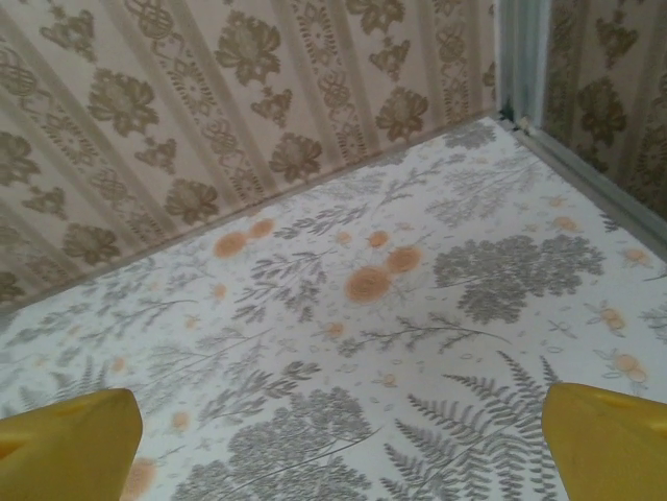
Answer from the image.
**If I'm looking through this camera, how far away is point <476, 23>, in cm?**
44.4

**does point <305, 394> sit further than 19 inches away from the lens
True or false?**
False.

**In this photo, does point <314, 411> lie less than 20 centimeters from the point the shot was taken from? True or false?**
False.

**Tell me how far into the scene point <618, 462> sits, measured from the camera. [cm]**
7.0

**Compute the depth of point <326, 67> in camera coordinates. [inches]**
17.2

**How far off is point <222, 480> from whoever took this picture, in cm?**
28.9

